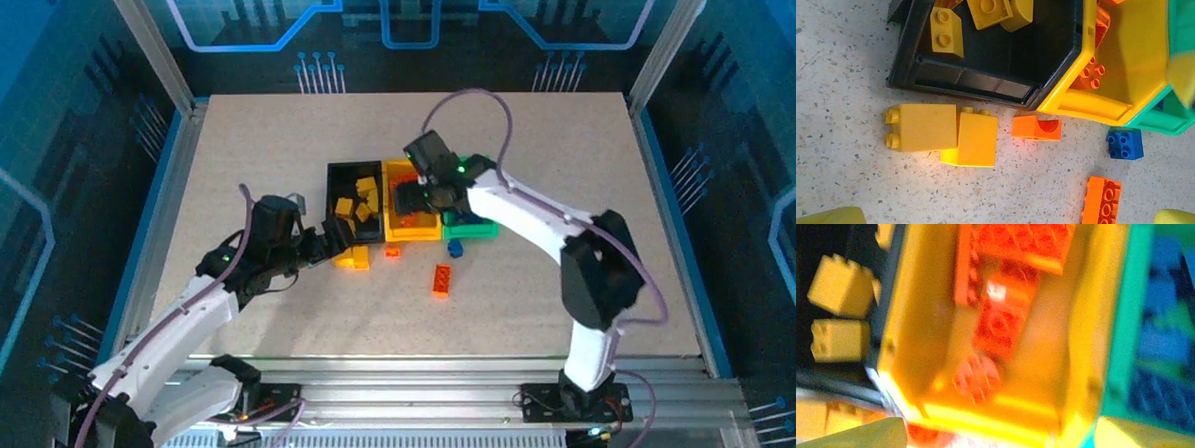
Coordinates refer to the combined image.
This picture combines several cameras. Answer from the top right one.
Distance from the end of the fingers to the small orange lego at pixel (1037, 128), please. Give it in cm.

15.5 centimetres

